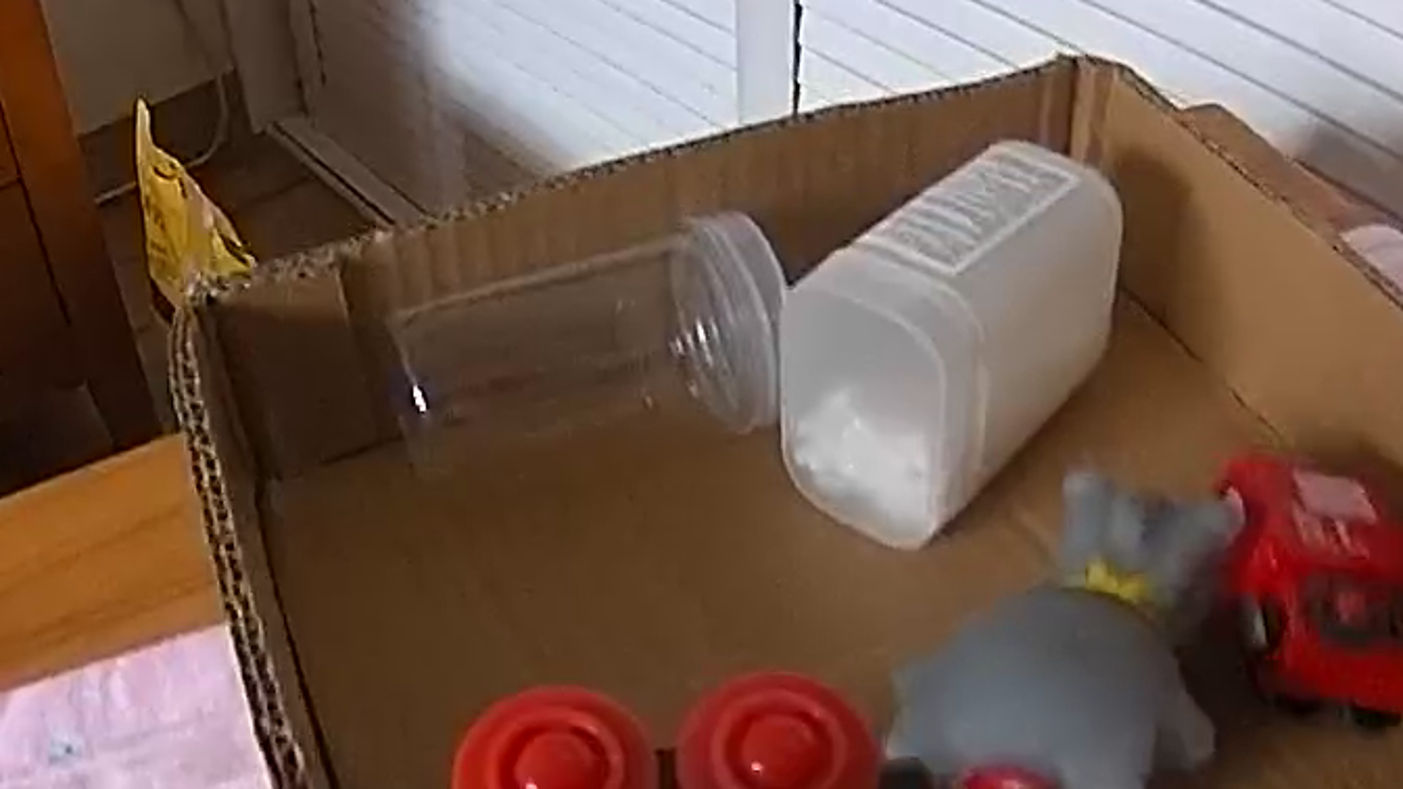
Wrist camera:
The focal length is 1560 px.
The real-world distance between the red toy car near x=1339, y=598 and the grey toy near x=1051, y=710 is approximately seventy-six millimetres.
At its longest, the white jar near x=934, y=343 measures roughly one hundred one millimetres.
Along the camera's viewing axis, the grey toy is two hundred sixty-five millimetres out.
